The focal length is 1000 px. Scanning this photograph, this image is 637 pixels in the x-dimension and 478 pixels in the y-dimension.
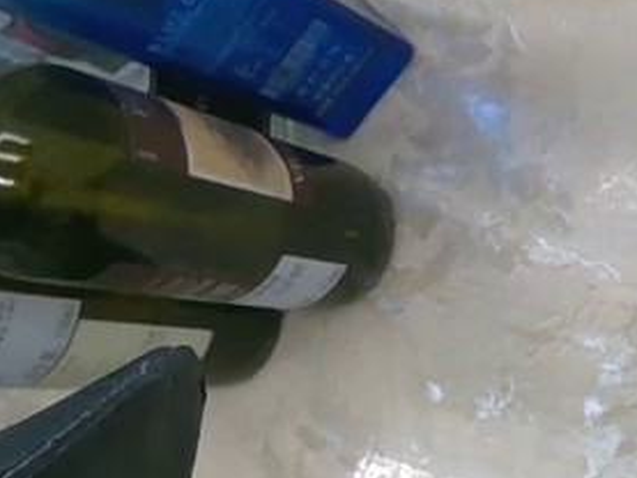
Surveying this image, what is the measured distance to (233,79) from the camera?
16.80 inches

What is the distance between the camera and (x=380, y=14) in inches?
19.00

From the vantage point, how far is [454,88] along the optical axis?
0.472 meters

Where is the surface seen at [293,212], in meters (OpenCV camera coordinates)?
(-0.009, -0.011, 0.420)

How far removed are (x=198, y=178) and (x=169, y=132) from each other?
2.0 cm

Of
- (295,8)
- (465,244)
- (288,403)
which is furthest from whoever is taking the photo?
(288,403)

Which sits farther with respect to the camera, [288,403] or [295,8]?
[288,403]

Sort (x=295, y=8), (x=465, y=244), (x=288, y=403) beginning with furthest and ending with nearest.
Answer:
(x=288, y=403)
(x=465, y=244)
(x=295, y=8)

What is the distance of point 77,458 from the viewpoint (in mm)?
106

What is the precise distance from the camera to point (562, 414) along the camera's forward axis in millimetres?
420

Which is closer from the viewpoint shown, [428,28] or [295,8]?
[295,8]

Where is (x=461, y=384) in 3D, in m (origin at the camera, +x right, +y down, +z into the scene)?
(0.065, 0.066, 0.450)

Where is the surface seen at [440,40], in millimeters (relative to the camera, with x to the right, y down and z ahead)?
(60, -96, 481)

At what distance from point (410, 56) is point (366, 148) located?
0.050 m

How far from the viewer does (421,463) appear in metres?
0.457

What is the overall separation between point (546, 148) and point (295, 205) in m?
0.115

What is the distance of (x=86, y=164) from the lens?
34.9 centimetres

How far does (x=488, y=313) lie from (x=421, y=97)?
11.1cm

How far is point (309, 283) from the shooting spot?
1.455 feet

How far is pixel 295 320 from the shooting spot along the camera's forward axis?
510 mm

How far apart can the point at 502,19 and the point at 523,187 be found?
82mm

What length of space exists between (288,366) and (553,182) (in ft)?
0.540
